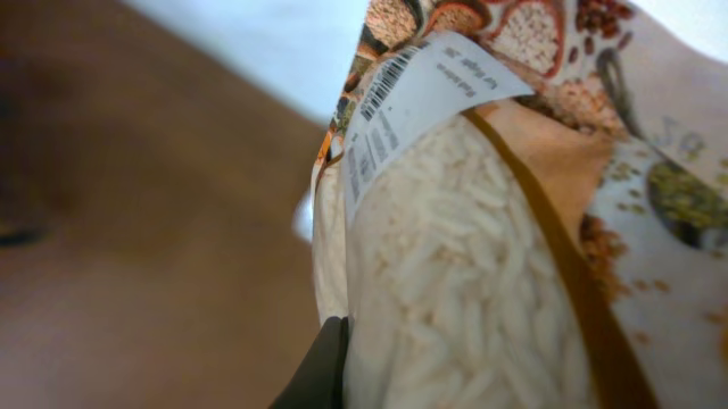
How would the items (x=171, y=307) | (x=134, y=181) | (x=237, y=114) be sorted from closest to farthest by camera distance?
1. (x=171, y=307)
2. (x=134, y=181)
3. (x=237, y=114)

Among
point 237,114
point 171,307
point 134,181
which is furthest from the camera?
point 237,114

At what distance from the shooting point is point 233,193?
0.431 m

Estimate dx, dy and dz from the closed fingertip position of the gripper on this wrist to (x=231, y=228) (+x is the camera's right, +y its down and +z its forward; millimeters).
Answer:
(-144, -6, 317)

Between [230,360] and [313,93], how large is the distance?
1.045ft

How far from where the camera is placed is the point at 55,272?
35.5 centimetres

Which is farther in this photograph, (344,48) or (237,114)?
(237,114)

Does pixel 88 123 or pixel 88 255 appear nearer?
pixel 88 255

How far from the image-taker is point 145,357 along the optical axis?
33.9 centimetres

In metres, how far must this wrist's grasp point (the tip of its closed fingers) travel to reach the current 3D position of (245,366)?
0.307

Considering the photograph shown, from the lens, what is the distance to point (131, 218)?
393 millimetres

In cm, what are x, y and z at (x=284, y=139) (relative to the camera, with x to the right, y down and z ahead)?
(-9.8, -8.3, 47.9)

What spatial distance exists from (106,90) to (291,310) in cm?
36.0

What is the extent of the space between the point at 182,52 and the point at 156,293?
0.334m

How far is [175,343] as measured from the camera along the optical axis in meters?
0.349

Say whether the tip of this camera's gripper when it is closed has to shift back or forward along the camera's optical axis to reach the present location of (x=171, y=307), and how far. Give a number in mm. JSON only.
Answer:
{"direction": "forward", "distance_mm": 268}

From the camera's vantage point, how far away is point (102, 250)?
0.372 metres

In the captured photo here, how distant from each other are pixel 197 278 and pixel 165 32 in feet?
1.196

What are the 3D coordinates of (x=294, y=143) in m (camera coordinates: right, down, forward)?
(-0.086, -0.077, 0.480)

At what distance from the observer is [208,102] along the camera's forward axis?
18.89 inches

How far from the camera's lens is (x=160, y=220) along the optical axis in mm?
398

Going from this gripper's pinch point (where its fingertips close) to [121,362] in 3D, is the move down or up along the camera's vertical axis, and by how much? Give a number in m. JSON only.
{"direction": "down", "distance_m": 0.111}

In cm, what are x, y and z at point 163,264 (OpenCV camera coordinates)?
(-20.4, 6.3, 37.9)

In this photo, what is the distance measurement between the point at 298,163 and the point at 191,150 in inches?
5.06

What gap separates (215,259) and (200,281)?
0.026m

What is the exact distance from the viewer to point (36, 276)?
1.146ft
